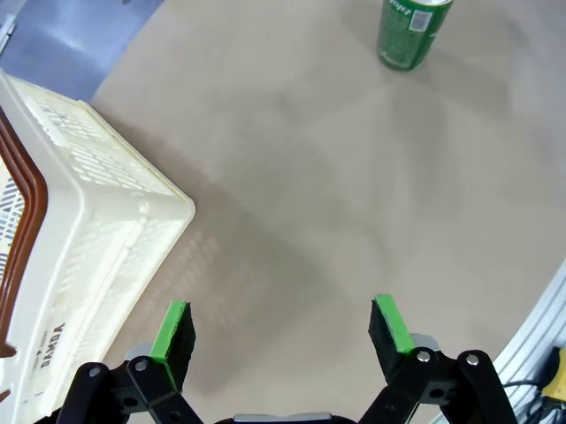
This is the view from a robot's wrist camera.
Which is the far one, pixel 311,166 or the green can at 412,31? Answer in JSON.
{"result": "pixel 311,166"}
Depth of pixel 321,303 from the viewer? Use centimetres. A rough figure will do. Answer in JSON.
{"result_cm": 31}
Kindly provide the distance between pixel 478,112 and the green can at 412,31. Use centimetres. A rough figure will do. Answer in JSON.
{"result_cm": 13}
For this image, determine the depth of pixel 466,96. Use centimetres. A rough figure will do. Answer in JSON.
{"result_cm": 28}
What's the 3D distance pixel 449,40 to pixel 321,303? Use centimetres. A rough figure will do. Answer in JSON.
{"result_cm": 32}
What's the depth of pixel 32,183 in this frame? Use centimetres. A rough figure will do. Answer in JSON.
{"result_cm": 14}
how far apart pixel 212,33 and pixel 311,166
Use centimetres. A rough figure will do. Answer in JSON.
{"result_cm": 21}
